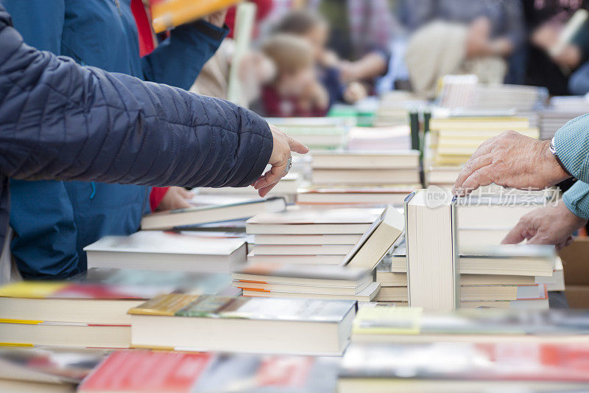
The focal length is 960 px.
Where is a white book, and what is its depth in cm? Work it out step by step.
Position in the image: (168, 251)
Opposite edges: (84, 250), (246, 253)
Apparent size = sqrt((246 - 84)^2 + (253 - 250)^2) = 162 px
True size: about 22.9 cm
Distance from the camera = focal length * true size / apparent size = 960 * 22.9 / 162 = 135.7 cm
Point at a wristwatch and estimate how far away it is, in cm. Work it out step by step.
Position in the image: (556, 158)
Opposite edges: (550, 141), (570, 176)
Apparent size = sqrt((570 - 550)^2 + (176 - 141)^2) = 40 px
True size: about 5.6 cm
Distance from the camera = focal length * true size / apparent size = 960 * 5.6 / 40 = 134.4 cm
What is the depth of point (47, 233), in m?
1.360
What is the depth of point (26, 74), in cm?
106.1
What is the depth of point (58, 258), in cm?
137.7
